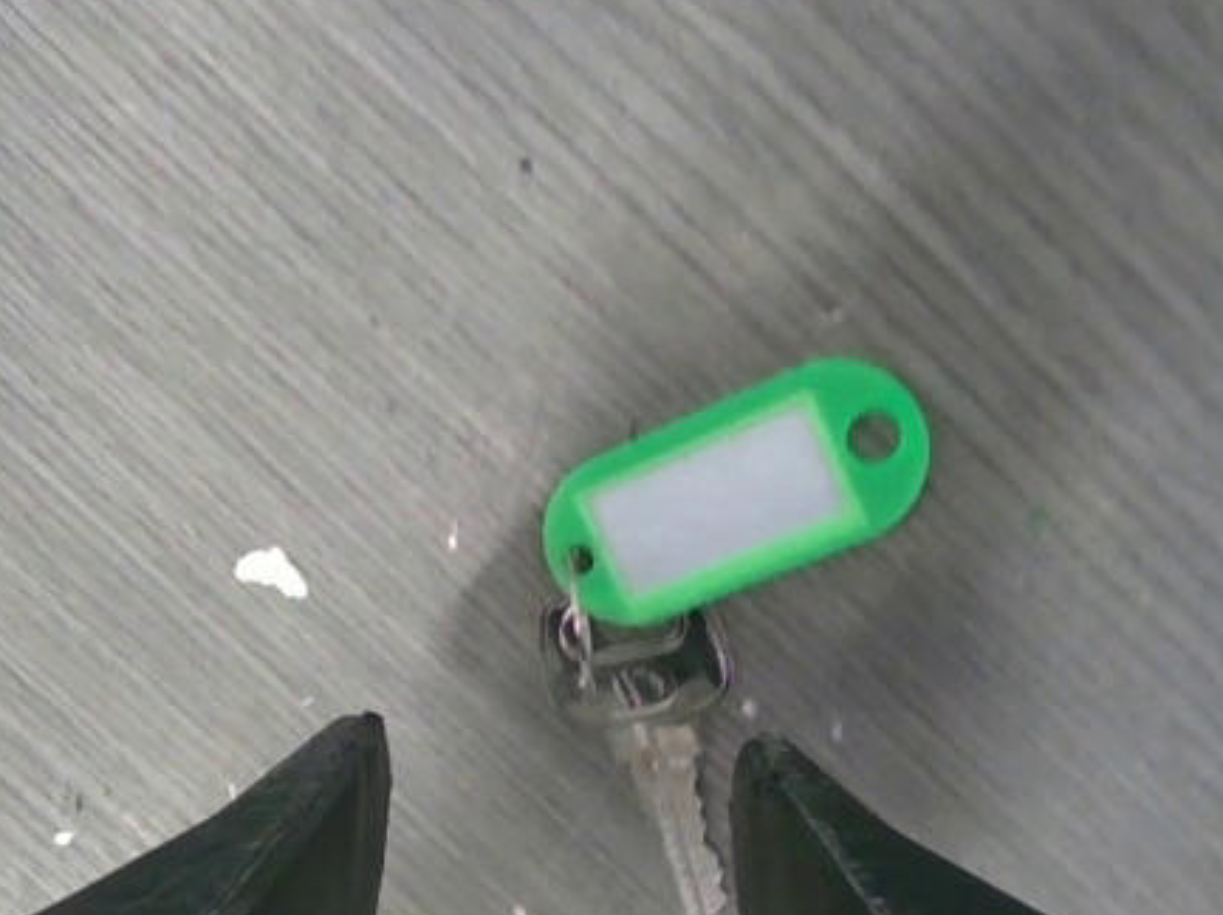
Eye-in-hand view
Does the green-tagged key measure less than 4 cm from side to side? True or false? True
